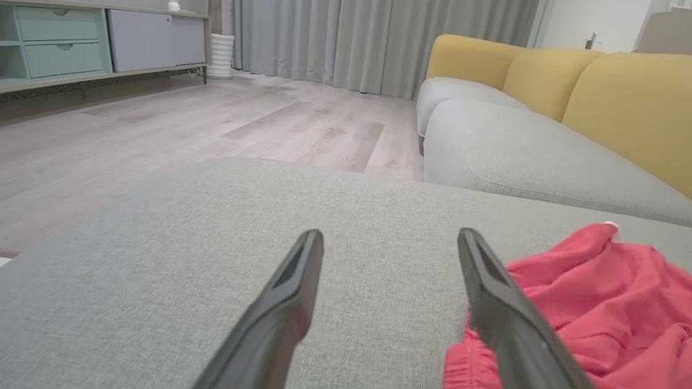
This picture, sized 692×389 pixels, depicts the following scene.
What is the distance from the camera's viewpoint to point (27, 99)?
6.450ft

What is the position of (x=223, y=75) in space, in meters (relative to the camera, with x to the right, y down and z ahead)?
(-1.060, -1.038, 3.196)

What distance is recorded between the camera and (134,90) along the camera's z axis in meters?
2.467

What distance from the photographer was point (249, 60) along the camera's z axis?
381.9 centimetres

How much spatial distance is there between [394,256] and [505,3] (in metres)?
3.772

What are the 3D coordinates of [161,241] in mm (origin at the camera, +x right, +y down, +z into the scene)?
(-153, 40, 304)

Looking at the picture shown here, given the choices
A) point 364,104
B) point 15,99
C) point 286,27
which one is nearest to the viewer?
point 15,99

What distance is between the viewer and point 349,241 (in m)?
0.315

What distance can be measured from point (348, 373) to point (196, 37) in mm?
2986

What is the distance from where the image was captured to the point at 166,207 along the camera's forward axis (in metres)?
0.364

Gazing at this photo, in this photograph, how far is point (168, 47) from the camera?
2.414 meters

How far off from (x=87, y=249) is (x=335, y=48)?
367.9cm

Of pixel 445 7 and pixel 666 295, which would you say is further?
pixel 445 7

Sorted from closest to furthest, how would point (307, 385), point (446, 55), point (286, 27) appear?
point (307, 385) < point (446, 55) < point (286, 27)

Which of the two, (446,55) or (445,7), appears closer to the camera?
(446,55)

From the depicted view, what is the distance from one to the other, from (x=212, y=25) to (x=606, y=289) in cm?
353.2

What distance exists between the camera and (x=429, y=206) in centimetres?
40.1

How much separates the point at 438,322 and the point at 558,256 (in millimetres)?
99

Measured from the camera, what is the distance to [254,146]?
5.541ft

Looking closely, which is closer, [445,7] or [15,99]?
[15,99]

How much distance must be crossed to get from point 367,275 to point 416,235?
8.2cm

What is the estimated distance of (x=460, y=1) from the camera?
327.6 centimetres

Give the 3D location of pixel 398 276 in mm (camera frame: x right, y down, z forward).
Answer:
(42, 66, 274)
